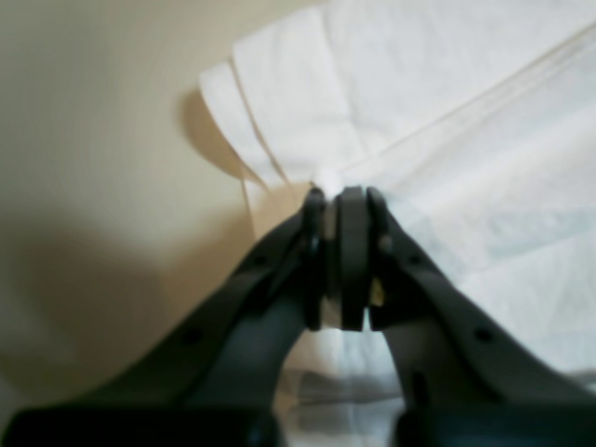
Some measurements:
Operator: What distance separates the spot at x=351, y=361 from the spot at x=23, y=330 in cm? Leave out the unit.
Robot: 19.0
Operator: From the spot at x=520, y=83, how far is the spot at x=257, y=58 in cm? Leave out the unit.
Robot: 9.4
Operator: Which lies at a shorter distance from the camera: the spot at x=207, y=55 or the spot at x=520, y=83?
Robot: spot at x=520, y=83
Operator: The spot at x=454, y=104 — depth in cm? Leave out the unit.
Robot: 12.0
